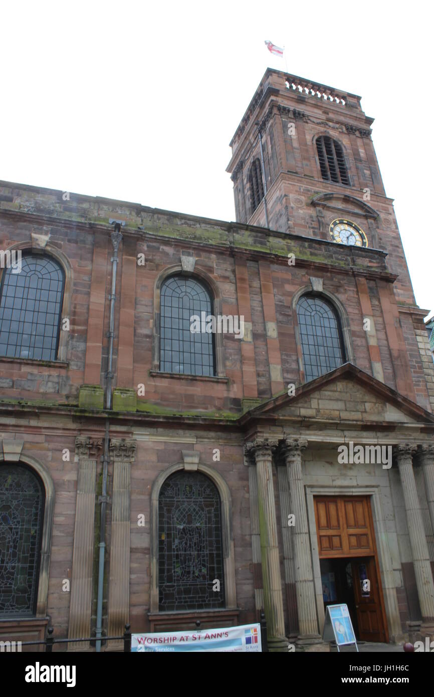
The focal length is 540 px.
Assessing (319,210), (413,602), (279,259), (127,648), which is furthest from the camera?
(319,210)

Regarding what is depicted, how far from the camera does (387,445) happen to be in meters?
16.1

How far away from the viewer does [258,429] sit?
14.8 m

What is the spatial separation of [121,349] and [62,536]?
5255 millimetres

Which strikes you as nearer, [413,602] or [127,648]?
[127,648]

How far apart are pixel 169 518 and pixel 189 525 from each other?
1.93ft

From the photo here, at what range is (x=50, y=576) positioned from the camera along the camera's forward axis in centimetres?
1271

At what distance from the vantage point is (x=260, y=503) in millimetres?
14289

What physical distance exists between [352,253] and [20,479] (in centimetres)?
1397

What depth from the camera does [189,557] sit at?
14125 mm

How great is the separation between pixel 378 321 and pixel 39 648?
1441 centimetres

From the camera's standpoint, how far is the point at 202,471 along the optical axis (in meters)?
15.0

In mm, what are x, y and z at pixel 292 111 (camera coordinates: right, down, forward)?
(4157, -12991, 29547)

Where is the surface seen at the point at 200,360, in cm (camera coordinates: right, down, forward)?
(-51, 38, 1678)

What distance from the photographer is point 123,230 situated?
55.8ft

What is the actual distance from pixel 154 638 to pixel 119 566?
3960 millimetres

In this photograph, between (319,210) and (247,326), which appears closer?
(247,326)

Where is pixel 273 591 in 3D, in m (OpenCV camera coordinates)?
(1.40, 6.01, 13.33)

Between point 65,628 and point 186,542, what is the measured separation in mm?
3480

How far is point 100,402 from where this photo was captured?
14719 mm

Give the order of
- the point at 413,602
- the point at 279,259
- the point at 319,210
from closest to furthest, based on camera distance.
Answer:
the point at 413,602, the point at 279,259, the point at 319,210

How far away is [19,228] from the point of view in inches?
638
